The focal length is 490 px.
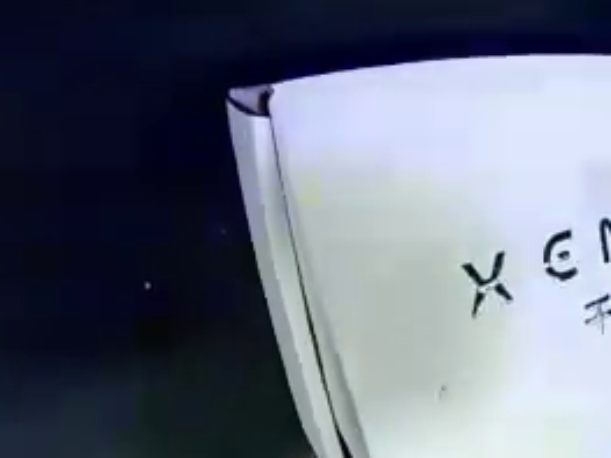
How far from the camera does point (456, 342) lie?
11.7 centimetres

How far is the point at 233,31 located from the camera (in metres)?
0.138

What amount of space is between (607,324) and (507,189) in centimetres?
5.7

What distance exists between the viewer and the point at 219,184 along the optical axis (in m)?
0.155

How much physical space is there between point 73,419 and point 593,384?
0.615 ft

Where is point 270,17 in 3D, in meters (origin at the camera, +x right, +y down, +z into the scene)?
(-0.013, -0.064, 0.139)

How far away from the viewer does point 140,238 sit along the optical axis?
152 mm

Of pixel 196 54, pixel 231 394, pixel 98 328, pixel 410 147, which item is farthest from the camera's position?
pixel 231 394

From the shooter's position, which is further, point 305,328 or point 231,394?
point 231,394

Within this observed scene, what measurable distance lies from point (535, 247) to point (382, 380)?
0.184 ft

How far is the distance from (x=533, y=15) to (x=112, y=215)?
16.5 centimetres

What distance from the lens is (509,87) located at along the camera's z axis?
124 mm

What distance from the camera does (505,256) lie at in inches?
4.77

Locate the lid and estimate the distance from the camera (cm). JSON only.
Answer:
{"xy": [479, 294], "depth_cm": 11.9}

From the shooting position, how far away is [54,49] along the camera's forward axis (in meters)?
0.122

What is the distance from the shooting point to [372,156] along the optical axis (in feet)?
0.374

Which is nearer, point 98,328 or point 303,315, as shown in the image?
point 303,315

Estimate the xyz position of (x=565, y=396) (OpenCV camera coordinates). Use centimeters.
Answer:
(7.7, 5.0, 12.6)
